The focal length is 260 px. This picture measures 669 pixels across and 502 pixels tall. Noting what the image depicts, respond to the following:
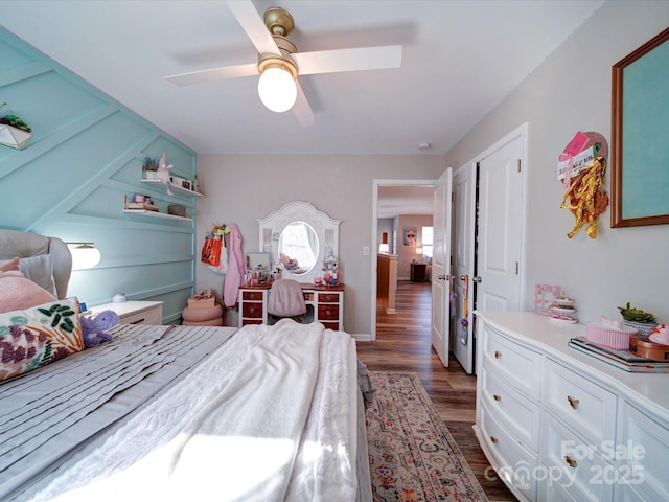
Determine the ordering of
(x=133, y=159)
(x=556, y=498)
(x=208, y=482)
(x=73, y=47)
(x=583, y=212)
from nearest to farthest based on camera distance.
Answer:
(x=208, y=482)
(x=556, y=498)
(x=583, y=212)
(x=73, y=47)
(x=133, y=159)

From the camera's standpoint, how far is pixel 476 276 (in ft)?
8.20

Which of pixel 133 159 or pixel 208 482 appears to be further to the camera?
pixel 133 159

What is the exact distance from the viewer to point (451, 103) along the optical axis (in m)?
2.22

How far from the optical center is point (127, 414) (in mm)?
849

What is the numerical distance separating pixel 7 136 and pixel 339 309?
288 cm

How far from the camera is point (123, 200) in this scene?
96.3 inches

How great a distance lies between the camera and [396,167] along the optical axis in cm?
346

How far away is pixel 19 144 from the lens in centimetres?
158

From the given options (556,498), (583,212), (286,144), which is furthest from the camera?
(286,144)

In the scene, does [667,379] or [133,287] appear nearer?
[667,379]

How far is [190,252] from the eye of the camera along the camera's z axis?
3.48 metres

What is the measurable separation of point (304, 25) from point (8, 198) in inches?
82.9

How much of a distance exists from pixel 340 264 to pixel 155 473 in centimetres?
302

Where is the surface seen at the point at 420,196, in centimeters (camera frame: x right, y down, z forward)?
(201, -128, 605)

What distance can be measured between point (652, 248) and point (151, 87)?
3241mm

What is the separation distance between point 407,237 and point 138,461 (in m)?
9.70

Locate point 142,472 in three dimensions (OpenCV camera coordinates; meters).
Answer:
(-0.42, 0.49, 0.58)

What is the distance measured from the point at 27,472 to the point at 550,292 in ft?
7.50

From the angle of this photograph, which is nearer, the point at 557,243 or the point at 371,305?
the point at 557,243

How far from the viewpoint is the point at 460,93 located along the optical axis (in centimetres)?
208

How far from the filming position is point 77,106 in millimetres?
1984

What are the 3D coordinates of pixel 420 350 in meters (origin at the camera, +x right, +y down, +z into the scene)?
(1.05, 1.22, 3.17)
